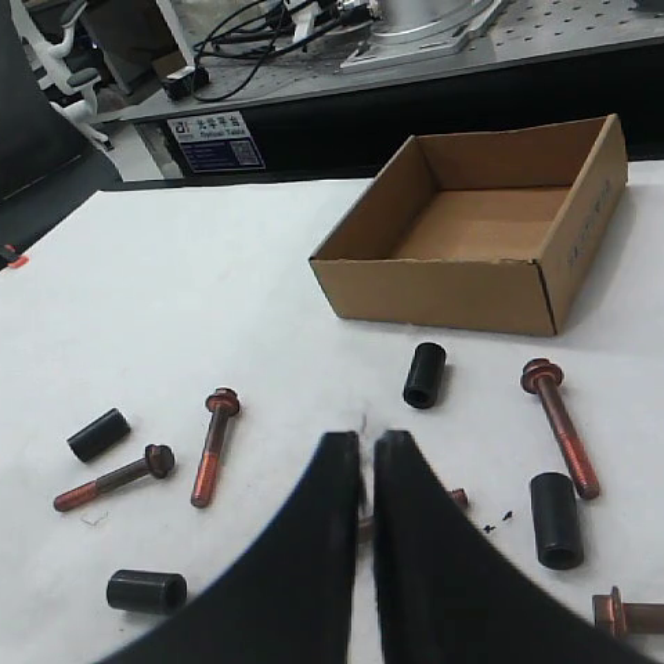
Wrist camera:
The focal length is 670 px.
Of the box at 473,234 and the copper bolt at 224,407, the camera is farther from the box.
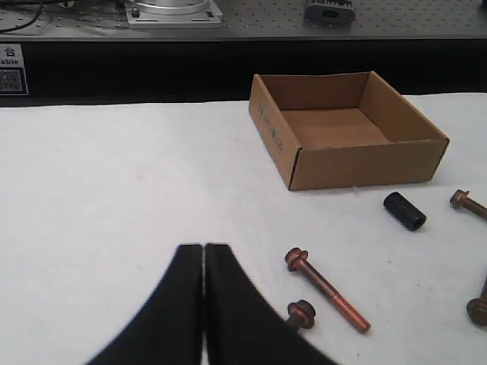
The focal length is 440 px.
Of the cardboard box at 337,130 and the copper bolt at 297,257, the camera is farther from the cardboard box.
